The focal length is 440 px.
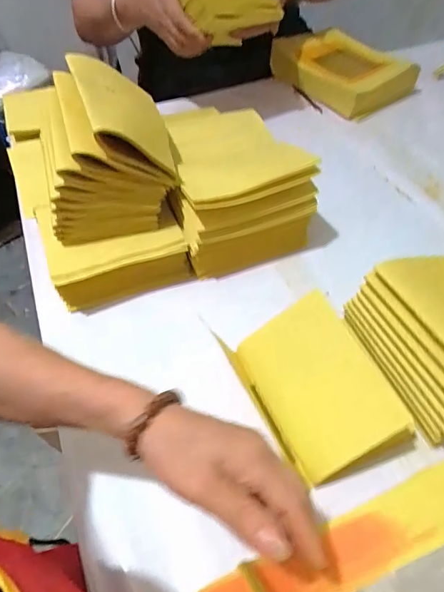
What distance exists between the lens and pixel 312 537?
0.256 metres

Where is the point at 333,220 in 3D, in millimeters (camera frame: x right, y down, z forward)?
(176, -119, 688)

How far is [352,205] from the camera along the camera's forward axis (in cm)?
68.7

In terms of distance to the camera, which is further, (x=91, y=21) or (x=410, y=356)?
(x=91, y=21)

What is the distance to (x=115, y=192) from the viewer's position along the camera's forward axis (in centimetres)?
46.6

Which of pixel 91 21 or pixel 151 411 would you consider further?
pixel 91 21

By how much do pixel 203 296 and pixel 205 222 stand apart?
0.358 feet

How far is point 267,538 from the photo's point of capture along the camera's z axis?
0.790 feet

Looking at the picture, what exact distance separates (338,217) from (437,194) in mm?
161

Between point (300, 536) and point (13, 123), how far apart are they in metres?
0.607

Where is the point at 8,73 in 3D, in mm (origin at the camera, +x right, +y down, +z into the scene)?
(-781, -818, 1595)

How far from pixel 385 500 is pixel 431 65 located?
891mm

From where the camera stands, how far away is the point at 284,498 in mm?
256

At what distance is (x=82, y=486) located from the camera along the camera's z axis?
404 millimetres

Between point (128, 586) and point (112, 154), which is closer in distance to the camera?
point (128, 586)

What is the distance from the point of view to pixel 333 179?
0.691 meters

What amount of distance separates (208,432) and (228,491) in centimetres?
3.5

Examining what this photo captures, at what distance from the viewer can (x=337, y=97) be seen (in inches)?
30.73

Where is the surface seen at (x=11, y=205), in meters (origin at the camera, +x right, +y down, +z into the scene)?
(-0.846, -0.366, 1.751)

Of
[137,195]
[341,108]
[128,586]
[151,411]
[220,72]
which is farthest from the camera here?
[220,72]

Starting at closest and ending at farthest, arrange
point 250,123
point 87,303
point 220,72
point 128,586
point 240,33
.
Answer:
point 128,586 → point 87,303 → point 250,123 → point 240,33 → point 220,72

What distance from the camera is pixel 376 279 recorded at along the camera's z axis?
1.464 feet

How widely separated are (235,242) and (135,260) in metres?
0.121
